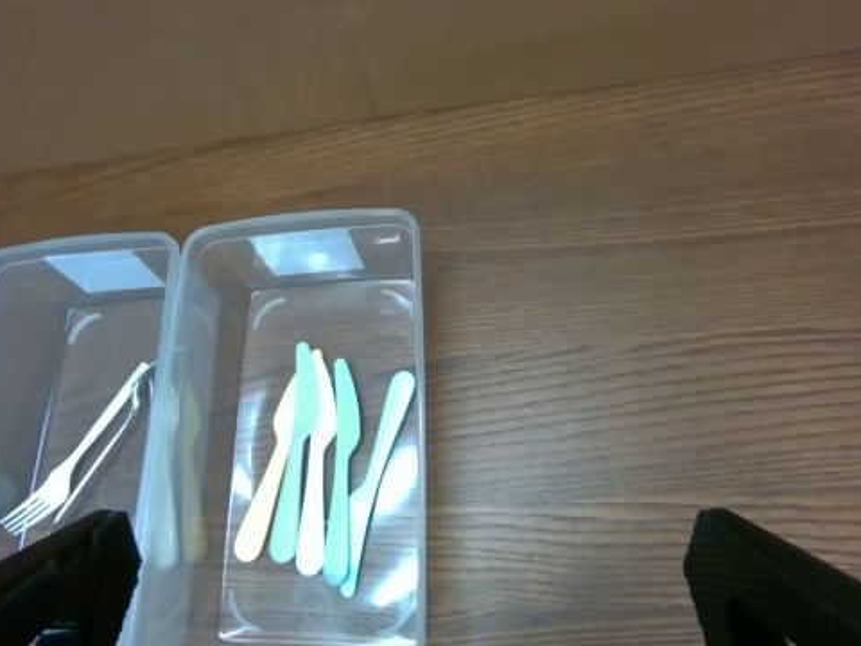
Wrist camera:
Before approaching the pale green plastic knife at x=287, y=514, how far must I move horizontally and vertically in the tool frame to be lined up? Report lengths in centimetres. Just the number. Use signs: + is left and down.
[9.3, 25.5]
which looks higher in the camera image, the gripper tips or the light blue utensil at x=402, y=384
the light blue utensil at x=402, y=384
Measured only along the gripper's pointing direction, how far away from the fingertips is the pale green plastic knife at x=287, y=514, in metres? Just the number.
0.278
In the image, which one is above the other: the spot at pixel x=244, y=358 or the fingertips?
the spot at pixel x=244, y=358
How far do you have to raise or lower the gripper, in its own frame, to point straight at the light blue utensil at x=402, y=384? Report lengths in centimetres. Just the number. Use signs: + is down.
17.4
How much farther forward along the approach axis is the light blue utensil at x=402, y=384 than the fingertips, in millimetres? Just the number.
339
